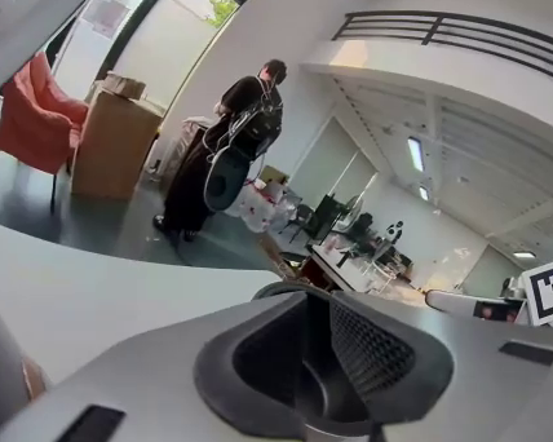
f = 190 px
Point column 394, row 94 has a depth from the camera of 2.03 m.
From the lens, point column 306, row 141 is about 3.38 m away.
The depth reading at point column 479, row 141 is 1.50 m.
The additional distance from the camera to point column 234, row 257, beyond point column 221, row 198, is 0.50 m.
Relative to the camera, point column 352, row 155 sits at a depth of 4.34 m.
